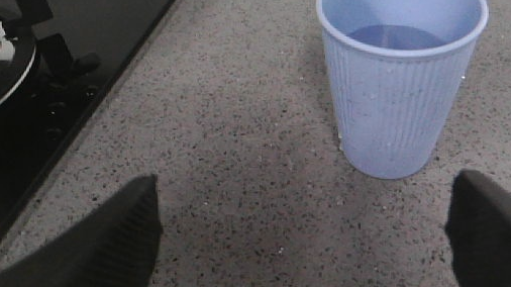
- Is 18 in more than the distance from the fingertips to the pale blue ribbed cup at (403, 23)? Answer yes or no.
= Yes.
